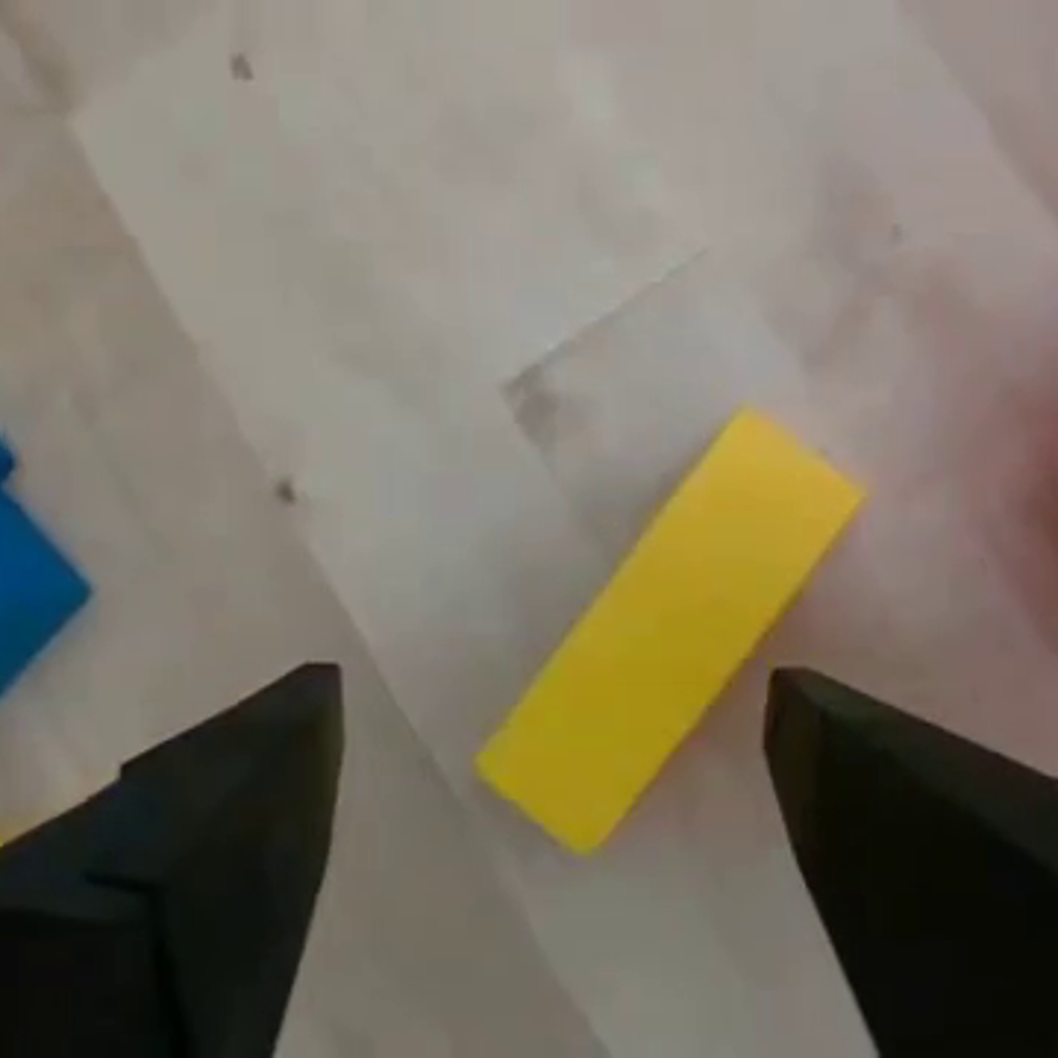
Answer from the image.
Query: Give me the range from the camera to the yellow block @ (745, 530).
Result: 15.0cm
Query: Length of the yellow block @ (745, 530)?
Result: 7.3cm
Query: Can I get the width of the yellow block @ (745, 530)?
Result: 2.3cm
